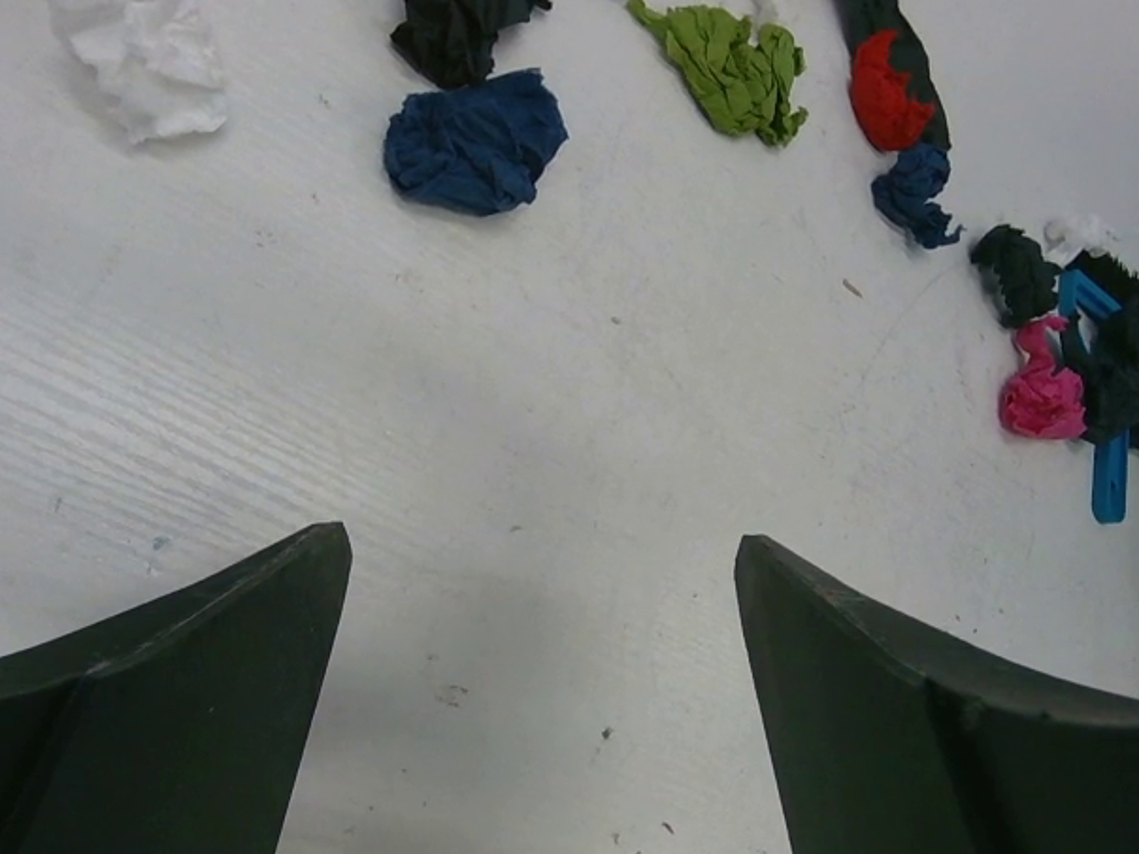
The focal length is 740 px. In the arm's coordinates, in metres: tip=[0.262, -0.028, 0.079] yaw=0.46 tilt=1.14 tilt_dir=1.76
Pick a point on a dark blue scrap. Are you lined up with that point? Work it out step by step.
Dark blue scrap: pixel (464, 149)
Spot straight below the gripper: (426, 559)
Error right in the image ≈ -0.001 m
Error up in the image ≈ 0.114 m
Image right, in the arm's axes = (cos(yaw), sin(yaw)) = (cos(0.46), sin(0.46)) = (0.896, 0.444)
Image up, in the arm's axes = (-sin(yaw), cos(yaw)) = (-0.444, 0.896)
Move = error right * image right + error up * image up = -0.001 * (0.896, 0.444) + 0.114 * (-0.444, 0.896) = (-0.052, 0.102) m
Target = tip + move = (0.262, -0.028) + (-0.052, 0.102) = (0.210, 0.074) m
Distance to move = sqrt((-0.052)^2 + 0.102^2) = 0.114 m
Lined up (within 0.02 m)? 0.114 >= 0.02, so no
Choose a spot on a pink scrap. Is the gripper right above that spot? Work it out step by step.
Pink scrap: pixel (1043, 394)
Spot straight below the gripper: (426, 559)
Error right in the image ≈ 0.289 m
Error up in the image ≈ 0.083 m
Image right, in the arm's axes = (cos(yaw), sin(yaw)) = (cos(0.46), sin(0.46)) = (0.896, 0.444)
Image up, in the arm's axes = (-sin(yaw), cos(yaw)) = (-0.444, 0.896)
Move = error right * image right + error up * image up = 0.289 * (0.896, 0.444) + 0.083 * (-0.444, 0.896) = (0.222, 0.203) m
Target = tip + move = (0.262, -0.028) + (0.222, 0.203) = (0.484, 0.175) m
Distance to move = sqrt(0.222^2 + 0.203^2) = 0.301 m
Lined up (within 0.02 m)? 0.301 >= 0.02, so no
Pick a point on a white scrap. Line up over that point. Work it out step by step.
White scrap: pixel (149, 48)
Spot straight below the gripper: (426, 559)
Error right in the image ≈ -0.082 m
Error up in the image ≈ 0.128 m
Image right, in the arm's axes = (cos(yaw), sin(yaw)) = (cos(0.46), sin(0.46)) = (0.896, 0.444)
Image up, in the arm's axes = (-sin(yaw), cos(yaw)) = (-0.444, 0.896)
Move = error right * image right + error up * image up = -0.082 * (0.896, 0.444) + 0.128 * (-0.444, 0.896) = (-0.130, 0.078) m
Target = tip + move = (0.262, -0.028) + (-0.130, 0.078) = (0.132, 0.050) m
Distance to move = sqrt((-0.130)^2 + 0.078^2) = 0.152 m
Lined up to begin with (within 0.02 m)? 0.152 >= 0.02, so no
